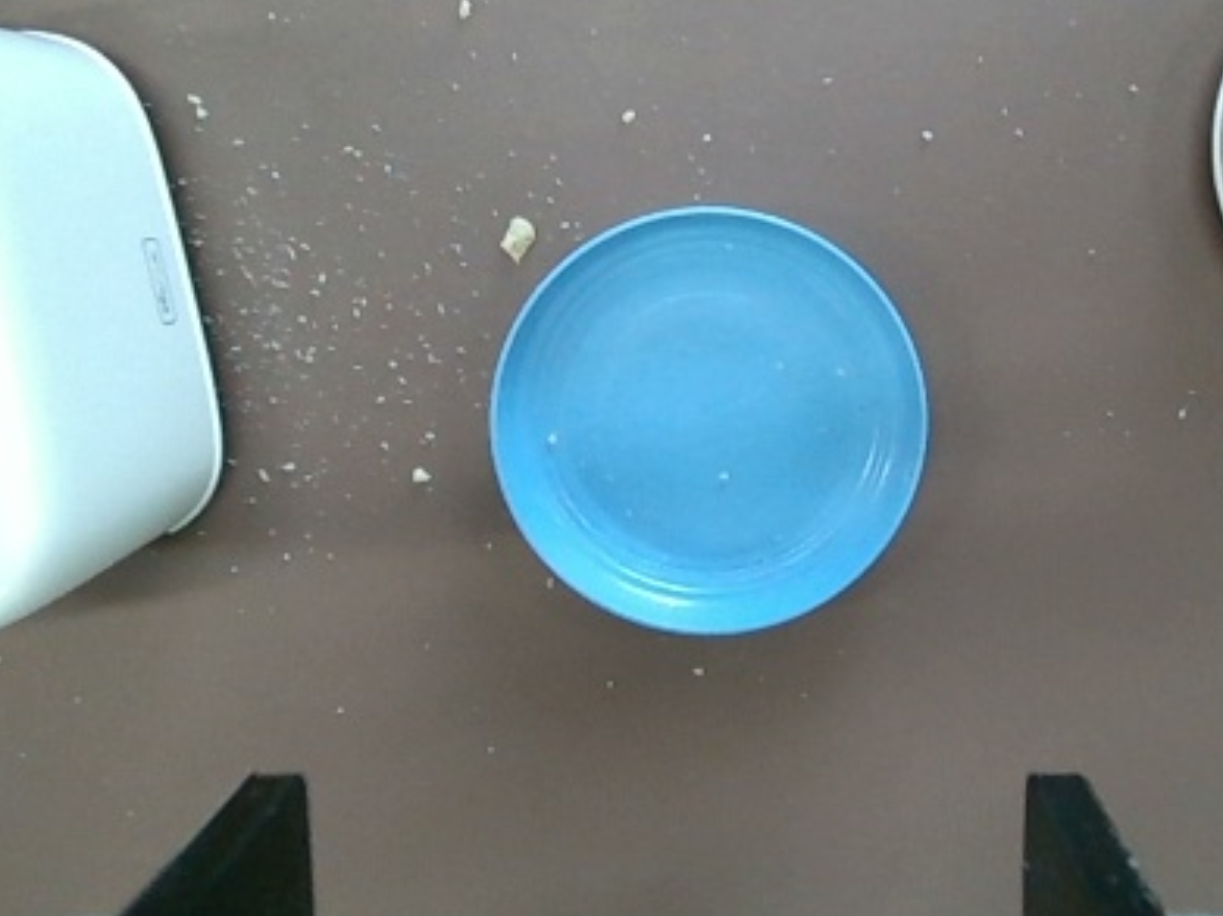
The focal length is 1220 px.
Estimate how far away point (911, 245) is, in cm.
56.6
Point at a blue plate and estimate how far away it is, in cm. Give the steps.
Pixel: (708, 417)
Edges: (489, 422), (927, 422)
Apparent span = 927 - 489 = 438 px
Actual span ~ 20.0 cm
Depth = focal length * actual span / apparent span = 1220 * 20.0 / 438 = 55.7 cm
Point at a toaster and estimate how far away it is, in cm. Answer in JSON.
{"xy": [20, 298], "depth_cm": 41.4}
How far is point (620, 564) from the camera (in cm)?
57.2
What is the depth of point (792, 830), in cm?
60.3
